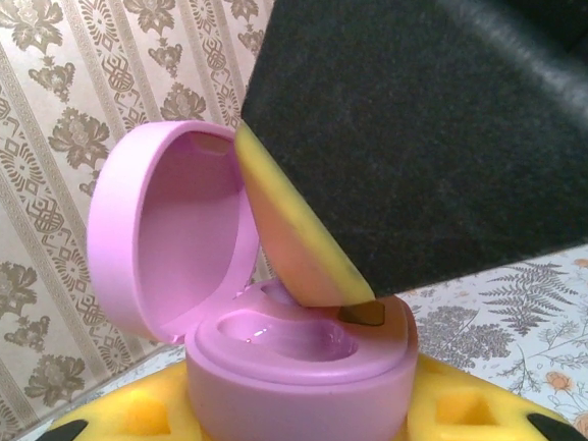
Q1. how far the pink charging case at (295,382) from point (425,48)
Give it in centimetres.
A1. Approx. 4.4 centimetres.

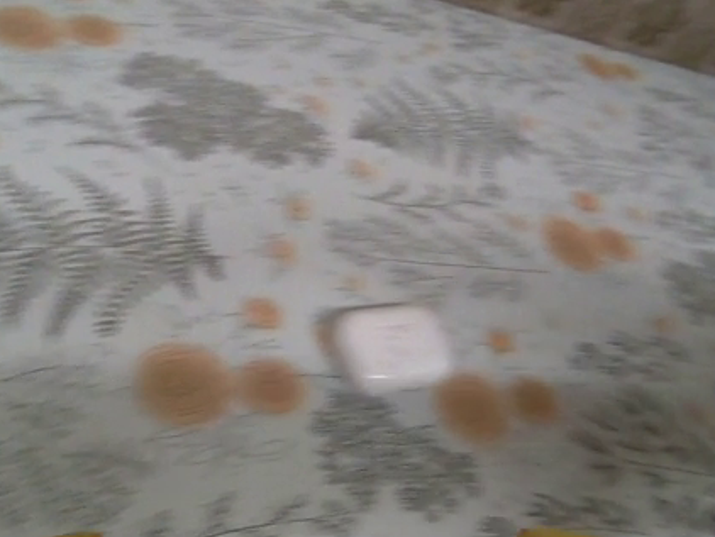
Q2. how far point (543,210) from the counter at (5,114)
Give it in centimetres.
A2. Approx. 34.0 centimetres.

